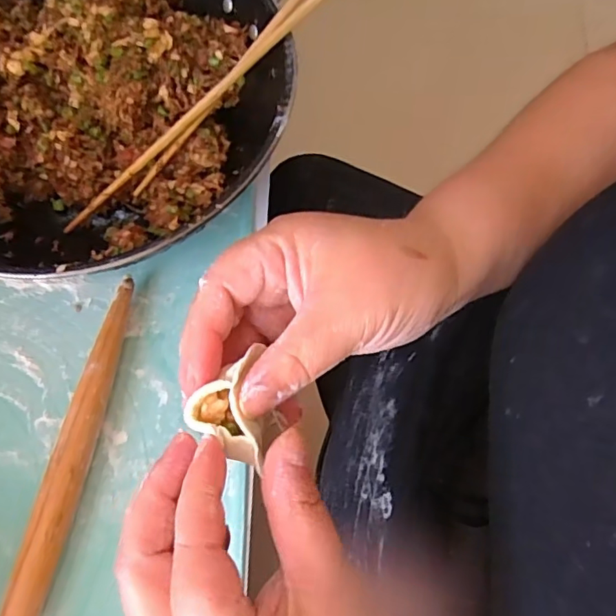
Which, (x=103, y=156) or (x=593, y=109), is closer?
(x=593, y=109)

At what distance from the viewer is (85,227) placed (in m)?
0.429

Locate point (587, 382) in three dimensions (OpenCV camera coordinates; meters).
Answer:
(0.091, 0.025, 0.181)

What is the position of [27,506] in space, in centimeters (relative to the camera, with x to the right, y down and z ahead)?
(-19.4, 13.7, 34.6)

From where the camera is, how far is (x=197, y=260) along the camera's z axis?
0.426 m

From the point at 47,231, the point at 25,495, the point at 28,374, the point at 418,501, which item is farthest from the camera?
the point at 47,231

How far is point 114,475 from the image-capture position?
1.174ft

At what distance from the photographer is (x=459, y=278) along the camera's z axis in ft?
0.727

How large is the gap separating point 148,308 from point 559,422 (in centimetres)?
30.9

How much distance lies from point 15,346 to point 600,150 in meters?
0.397

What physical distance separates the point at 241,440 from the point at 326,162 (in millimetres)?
458

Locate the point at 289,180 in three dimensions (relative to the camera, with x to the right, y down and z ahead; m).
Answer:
(-0.021, -0.129, 0.551)

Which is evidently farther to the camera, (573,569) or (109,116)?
(109,116)

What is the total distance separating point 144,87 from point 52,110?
78 mm

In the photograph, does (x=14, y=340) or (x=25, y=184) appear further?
(x=25, y=184)

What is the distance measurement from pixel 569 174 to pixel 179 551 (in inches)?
9.40

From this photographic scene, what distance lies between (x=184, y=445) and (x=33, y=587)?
0.221 meters

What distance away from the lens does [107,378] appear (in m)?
0.362

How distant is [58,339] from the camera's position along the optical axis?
0.394m

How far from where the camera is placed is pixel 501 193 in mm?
253

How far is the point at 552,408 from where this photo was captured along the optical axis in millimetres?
189

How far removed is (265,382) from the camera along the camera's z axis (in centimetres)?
19.1

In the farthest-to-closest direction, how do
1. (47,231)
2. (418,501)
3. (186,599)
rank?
(47,231)
(418,501)
(186,599)
